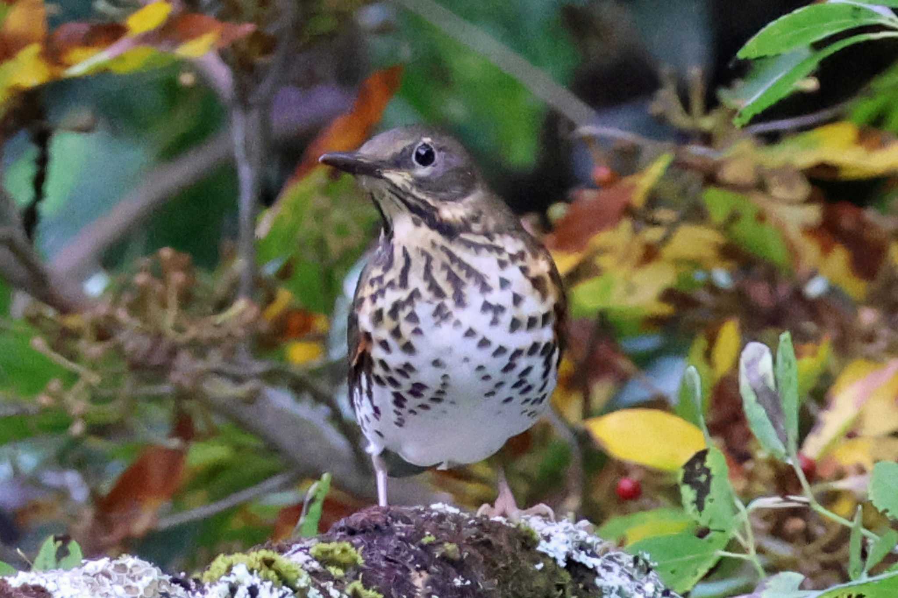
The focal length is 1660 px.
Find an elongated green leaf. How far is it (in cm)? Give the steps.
Location: (789, 389)
Edge pixels: (785, 332), (793, 454)
Apparent size = √((793 - 785)² + (454 - 332)²) = 122 px
Real size ≈ 4.0 cm
Depth = focal length · real size / apparent size = 1660 · 4.0 / 122 = 54.4 cm
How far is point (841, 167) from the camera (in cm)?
72.6
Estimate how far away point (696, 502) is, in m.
0.538
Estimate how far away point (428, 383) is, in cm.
63.4
